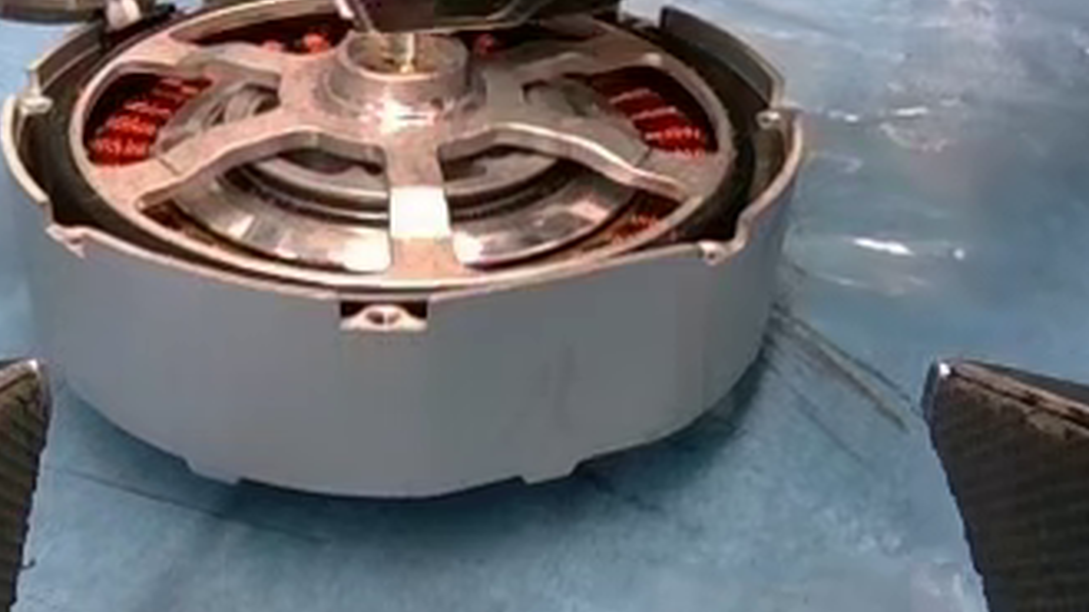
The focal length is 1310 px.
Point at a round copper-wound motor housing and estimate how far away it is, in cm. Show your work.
Position in the image: (339, 262)
Edge pixels: (27, 214), (776, 274)
Apparent span = √((776 - 27)² + (274 - 214)²) = 751 px
Real span ≈ 7.8 cm
Depth = focal length × real span / apparent span = 1310 × 7.8 / 751 = 13.6 cm
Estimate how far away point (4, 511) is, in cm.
9.5
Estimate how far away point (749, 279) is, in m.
0.133
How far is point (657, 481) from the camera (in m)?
0.148
